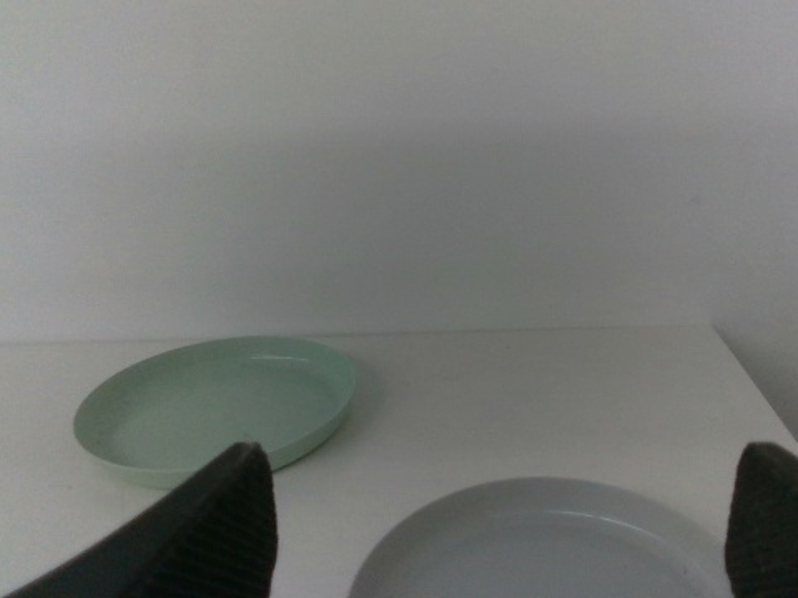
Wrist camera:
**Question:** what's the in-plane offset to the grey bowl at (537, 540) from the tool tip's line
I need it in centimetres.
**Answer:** right 3.2 cm / down 18.6 cm

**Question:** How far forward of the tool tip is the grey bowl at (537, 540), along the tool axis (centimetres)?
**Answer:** 22.7 cm

